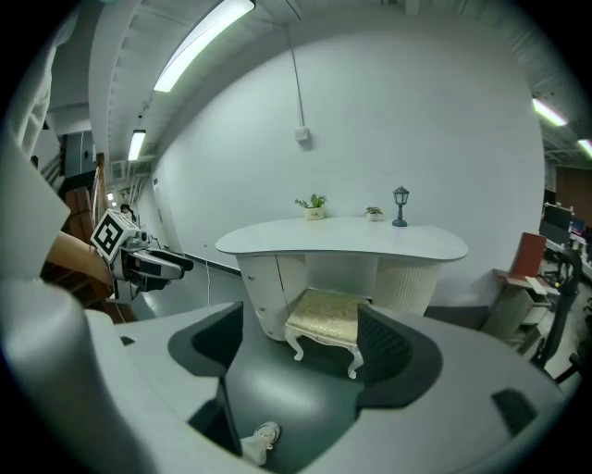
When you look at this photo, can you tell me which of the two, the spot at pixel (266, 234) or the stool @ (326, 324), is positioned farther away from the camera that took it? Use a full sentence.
Of the spot at pixel (266, 234) and the stool @ (326, 324), the one farther from the camera is the spot at pixel (266, 234).
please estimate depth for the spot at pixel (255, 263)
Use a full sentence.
In this image, the depth of the spot at pixel (255, 263) is roughly 65.7 centimetres.
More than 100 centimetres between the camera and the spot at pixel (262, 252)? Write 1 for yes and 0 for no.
0
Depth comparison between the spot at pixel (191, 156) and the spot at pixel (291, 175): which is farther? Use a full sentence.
Of the spot at pixel (191, 156) and the spot at pixel (291, 175), the one sitting further away is the spot at pixel (191, 156).
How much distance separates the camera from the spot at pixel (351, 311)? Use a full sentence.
The spot at pixel (351, 311) has a depth from the camera of 60.8 centimetres.
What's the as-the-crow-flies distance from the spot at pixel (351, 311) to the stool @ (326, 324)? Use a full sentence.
In the real scene, the spot at pixel (351, 311) and the stool @ (326, 324) are separated by 14.2 centimetres, point to point.
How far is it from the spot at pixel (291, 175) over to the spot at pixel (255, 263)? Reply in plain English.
Straight-line distance, the spot at pixel (291, 175) to the spot at pixel (255, 263): 73.8 centimetres.
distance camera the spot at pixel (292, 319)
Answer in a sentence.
The distance between the camera and the spot at pixel (292, 319) comes out to 62.4 centimetres.
